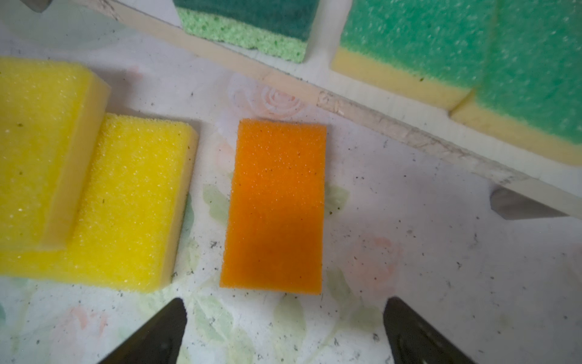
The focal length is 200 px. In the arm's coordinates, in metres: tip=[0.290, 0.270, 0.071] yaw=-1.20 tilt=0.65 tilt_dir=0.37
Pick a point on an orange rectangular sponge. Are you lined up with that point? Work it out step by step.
Orange rectangular sponge: at (273, 247)
Where the gripper would land, going straight down: (283, 284)
Error right in the picture ≈ -0.006 m
Error up in the picture ≈ 0.023 m
Picture right, in the arm's axes = (cos(yaw), sin(yaw)) = (cos(-1.20), sin(-1.20)) = (0.362, -0.932)
Picture up, in the arm's axes = (-sin(yaw), cos(yaw)) = (0.932, 0.362)
Move = error right × picture right + error up × picture up = -0.006 × (0.362, -0.932) + 0.023 × (0.932, 0.362) = (0.019, 0.014) m
New position = tip + move = (0.290, 0.270) + (0.019, 0.014) = (0.309, 0.284) m
Length of the move = √(0.019² + 0.014²) = 0.024 m
Lined up (within 0.02 m)? 0.024 ≥ 0.02, so no
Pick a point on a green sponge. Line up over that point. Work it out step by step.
Green sponge: at (267, 25)
Where the gripper would land, going straight down: (283, 284)
Error right in the picture ≈ -0.007 m
Error up in the picture ≈ 0.124 m
Picture right, in the arm's axes = (cos(yaw), sin(yaw)) = (cos(-1.20), sin(-1.20)) = (0.362, -0.932)
Picture up, in the arm's axes = (-sin(yaw), cos(yaw)) = (0.932, 0.362)
Move = error right × picture right + error up × picture up = -0.007 × (0.362, -0.932) + 0.124 × (0.932, 0.362) = (0.113, 0.051) m
New position = tip + move = (0.290, 0.270) + (0.113, 0.051) = (0.403, 0.321) m
Length of the move = √(0.113² + 0.051²) = 0.124 m
Lined up before moving (within 0.02 m)? 0.124 ≥ 0.02, so no
